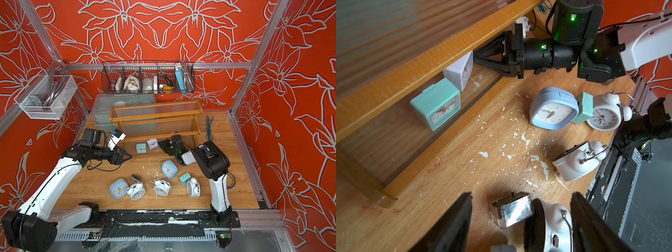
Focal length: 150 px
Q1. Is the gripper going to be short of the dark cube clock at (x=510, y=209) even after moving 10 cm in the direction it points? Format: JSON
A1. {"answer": false}

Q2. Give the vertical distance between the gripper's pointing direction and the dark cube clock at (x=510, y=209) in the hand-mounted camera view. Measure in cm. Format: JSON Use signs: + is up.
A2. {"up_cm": -13.3}

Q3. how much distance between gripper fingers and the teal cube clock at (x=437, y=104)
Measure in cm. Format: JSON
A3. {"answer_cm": 17.1}

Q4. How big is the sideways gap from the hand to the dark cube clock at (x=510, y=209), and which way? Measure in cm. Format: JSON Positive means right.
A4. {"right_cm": -1.2}

